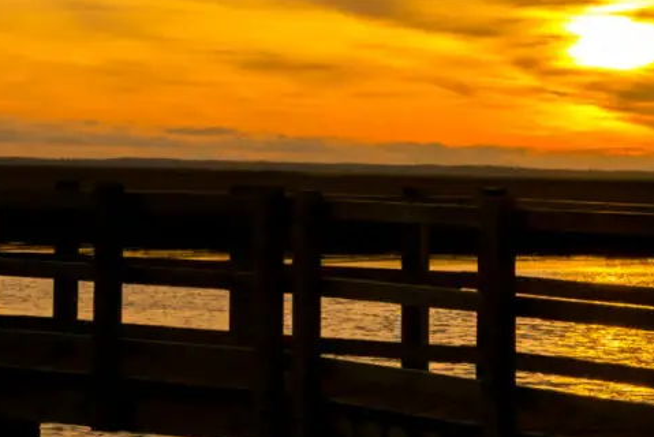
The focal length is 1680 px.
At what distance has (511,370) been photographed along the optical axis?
10435 millimetres

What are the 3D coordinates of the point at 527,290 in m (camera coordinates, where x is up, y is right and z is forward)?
(-0.46, 1.29, 10.79)

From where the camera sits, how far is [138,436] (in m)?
19.3

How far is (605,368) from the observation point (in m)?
10.1

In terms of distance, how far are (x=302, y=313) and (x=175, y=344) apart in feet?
4.29

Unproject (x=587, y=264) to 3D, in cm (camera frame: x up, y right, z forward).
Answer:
(-179, 1022, 6572)

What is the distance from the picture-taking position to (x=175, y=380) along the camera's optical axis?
12368mm

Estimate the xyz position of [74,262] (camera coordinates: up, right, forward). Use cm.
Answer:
(-35, -200, 1334)

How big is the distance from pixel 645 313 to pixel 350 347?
15.3 feet

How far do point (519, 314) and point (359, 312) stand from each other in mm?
25201

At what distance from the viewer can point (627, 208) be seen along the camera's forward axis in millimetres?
12246

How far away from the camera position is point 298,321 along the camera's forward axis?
1154cm

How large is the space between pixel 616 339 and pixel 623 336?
171 cm

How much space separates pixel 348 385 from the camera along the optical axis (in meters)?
11.5

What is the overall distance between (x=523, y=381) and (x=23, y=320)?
9759 millimetres

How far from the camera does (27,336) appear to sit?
1311 centimetres

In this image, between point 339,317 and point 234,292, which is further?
point 339,317

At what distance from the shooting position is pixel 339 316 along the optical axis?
33574mm

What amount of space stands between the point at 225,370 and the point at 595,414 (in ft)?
9.56
